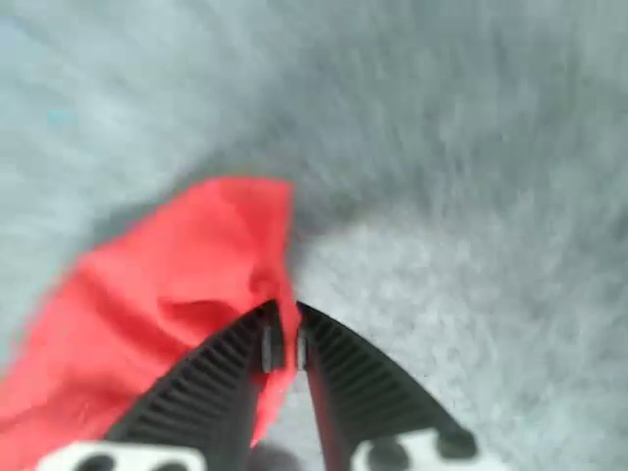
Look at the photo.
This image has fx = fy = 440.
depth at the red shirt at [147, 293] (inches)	6.1
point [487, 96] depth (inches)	5.5
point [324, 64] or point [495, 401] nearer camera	point [324, 64]
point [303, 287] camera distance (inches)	6.4
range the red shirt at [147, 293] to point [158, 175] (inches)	1.6
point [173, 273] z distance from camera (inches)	6.0
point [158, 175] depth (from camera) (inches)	6.1
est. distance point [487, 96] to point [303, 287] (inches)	3.5
